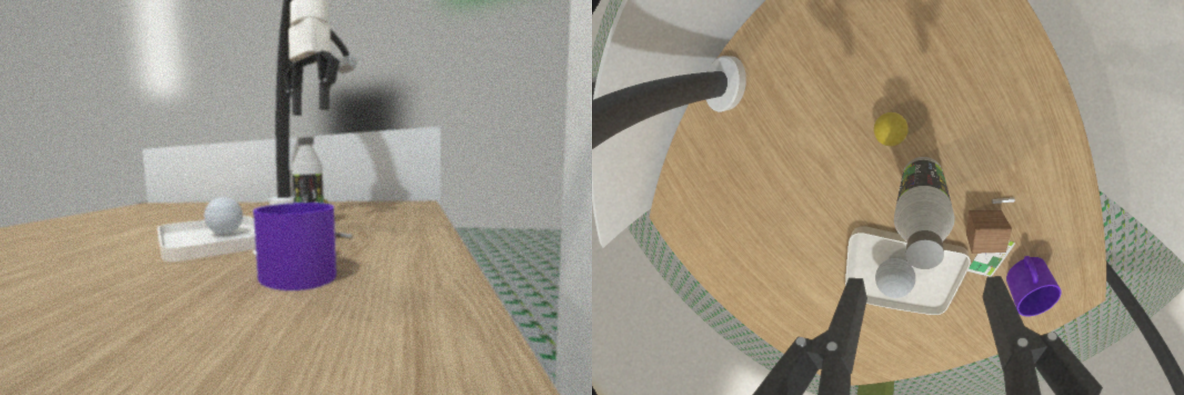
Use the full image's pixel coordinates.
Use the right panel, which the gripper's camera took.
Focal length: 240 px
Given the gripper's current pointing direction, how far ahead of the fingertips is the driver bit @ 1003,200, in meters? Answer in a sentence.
The gripper's remaining advance to be level with the driver bit @ 1003,200 is 0.213 meters.
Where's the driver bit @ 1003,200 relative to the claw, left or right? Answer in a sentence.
Relative to the gripper, the driver bit @ 1003,200 is on the right.
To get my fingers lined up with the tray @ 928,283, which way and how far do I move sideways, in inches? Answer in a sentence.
With respect to the gripper tips, the lateral displacement of the tray @ 928,283 is 0.5 inches right.
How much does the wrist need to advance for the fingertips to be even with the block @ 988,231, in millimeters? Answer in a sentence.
In the pointing direction, the distance still to close between the jaws and the block @ 988,231 is 167 millimeters.
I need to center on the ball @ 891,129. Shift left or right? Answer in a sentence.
With the gripper as reference, the ball @ 891,129 sits to the left.
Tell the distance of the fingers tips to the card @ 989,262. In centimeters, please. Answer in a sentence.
From the end effector fingertips to the card @ 989,262 it is 30.4 centimeters.
